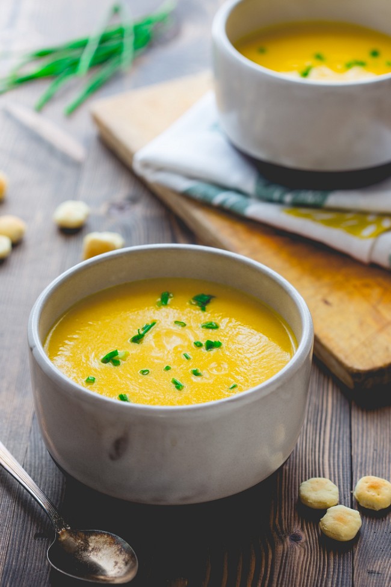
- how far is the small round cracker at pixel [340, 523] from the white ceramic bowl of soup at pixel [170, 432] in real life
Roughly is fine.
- Close to 10 centimetres.
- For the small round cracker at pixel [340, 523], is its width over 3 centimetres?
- no
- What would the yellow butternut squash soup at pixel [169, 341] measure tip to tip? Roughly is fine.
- Approximately 11 centimetres.
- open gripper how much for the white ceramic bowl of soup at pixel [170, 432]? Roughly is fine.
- Close to 11 centimetres.
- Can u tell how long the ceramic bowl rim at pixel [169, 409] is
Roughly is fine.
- Estimated 12 centimetres.
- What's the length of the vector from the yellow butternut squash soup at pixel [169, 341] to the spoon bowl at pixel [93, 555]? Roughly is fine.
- Approximately 10 centimetres.
